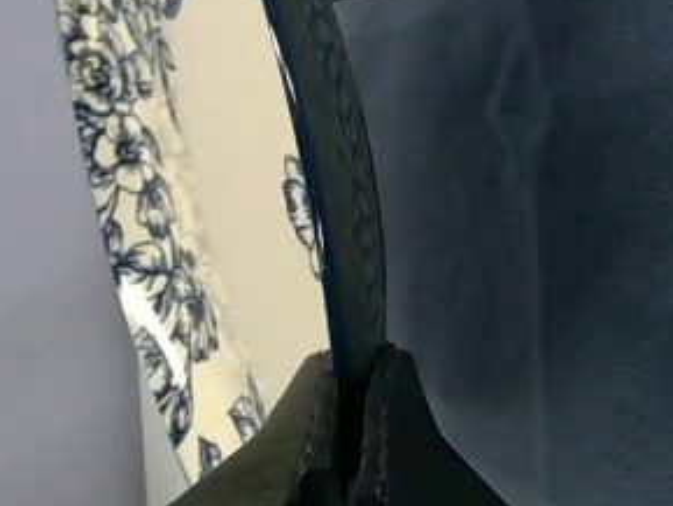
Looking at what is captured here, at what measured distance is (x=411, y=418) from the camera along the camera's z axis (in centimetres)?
11.2

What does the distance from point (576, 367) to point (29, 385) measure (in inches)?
24.21

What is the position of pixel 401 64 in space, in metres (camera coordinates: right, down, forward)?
(0.022, -0.063, 0.307)

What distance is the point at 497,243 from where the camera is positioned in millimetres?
263

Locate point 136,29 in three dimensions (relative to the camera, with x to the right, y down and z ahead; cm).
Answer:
(-5.5, -6.2, 25.9)

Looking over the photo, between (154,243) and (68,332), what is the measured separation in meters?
0.496

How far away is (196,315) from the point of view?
0.285 metres

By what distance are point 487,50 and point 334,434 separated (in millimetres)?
178

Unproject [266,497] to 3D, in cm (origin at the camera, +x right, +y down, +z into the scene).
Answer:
(-0.7, 2.3, 8.8)

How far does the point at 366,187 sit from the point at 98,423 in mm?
692

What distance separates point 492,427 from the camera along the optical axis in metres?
0.272

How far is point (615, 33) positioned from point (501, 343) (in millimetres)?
95

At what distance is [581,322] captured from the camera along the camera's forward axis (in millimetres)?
230

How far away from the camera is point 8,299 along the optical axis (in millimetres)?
745

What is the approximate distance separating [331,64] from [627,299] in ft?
0.365

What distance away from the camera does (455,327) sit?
28.9 cm

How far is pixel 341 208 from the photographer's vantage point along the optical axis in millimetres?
129

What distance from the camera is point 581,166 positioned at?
226 millimetres

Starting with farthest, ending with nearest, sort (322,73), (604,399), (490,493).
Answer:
1. (604,399)
2. (322,73)
3. (490,493)

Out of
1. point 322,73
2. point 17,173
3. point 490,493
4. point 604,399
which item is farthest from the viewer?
point 17,173

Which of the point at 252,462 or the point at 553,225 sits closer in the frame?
the point at 252,462

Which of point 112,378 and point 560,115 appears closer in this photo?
point 560,115

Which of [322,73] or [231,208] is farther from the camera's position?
[231,208]
